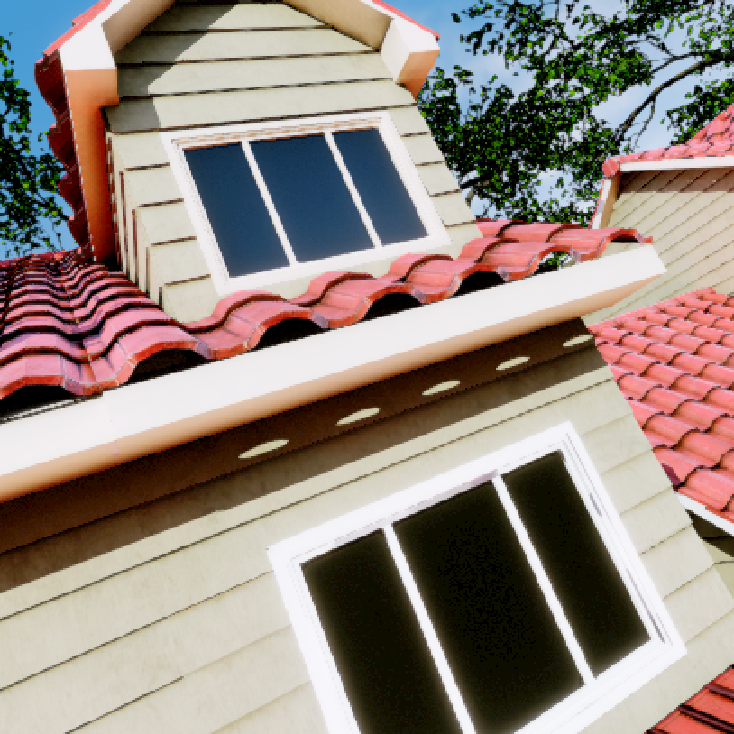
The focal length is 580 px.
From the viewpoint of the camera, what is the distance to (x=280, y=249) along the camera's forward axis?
3.40 m

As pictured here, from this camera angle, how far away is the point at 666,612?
3365 mm

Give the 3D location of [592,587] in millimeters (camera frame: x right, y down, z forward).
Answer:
(1261, 1234, 3332)

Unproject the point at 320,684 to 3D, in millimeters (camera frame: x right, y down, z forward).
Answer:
(-217, 1424, 2625)

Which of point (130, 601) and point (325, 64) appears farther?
point (325, 64)

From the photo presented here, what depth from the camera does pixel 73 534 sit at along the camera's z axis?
250cm

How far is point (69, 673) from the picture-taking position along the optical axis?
7.65 feet

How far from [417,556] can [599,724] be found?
1231 millimetres

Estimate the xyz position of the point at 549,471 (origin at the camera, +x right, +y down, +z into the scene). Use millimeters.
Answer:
(1079, 619, 3503)

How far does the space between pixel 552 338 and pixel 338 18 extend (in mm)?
2719

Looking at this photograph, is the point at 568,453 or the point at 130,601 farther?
the point at 568,453

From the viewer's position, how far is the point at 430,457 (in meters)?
3.22

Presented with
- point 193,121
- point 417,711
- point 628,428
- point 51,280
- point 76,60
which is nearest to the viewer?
point 417,711

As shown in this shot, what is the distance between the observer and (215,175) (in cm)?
343

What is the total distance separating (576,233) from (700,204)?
8.07 meters

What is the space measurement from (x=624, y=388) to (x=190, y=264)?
6222 mm

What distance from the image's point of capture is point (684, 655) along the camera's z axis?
332 centimetres

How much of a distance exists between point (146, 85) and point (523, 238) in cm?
262

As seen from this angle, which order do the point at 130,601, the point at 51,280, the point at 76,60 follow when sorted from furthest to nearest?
the point at 51,280 > the point at 76,60 > the point at 130,601

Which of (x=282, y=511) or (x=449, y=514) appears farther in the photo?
(x=449, y=514)

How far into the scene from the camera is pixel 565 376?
373 centimetres

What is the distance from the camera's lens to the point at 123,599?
248 centimetres

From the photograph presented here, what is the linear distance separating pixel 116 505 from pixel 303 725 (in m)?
1.27
